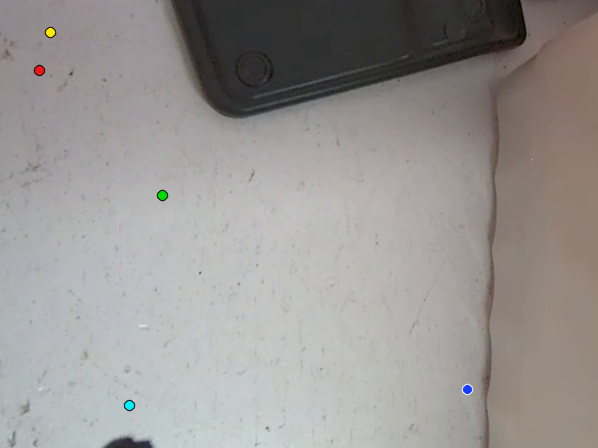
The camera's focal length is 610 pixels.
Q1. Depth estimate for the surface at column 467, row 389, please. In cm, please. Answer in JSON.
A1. {"result_cm": 26.0}

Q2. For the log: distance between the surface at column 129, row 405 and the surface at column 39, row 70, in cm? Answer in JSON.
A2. {"result_cm": 10.2}

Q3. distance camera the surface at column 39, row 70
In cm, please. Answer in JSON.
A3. {"result_cm": 22.1}

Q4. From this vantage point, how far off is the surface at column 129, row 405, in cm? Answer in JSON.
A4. {"result_cm": 22.8}

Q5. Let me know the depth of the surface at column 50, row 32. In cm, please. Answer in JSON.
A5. {"result_cm": 22.1}

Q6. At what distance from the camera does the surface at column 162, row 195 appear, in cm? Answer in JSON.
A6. {"result_cm": 23.0}

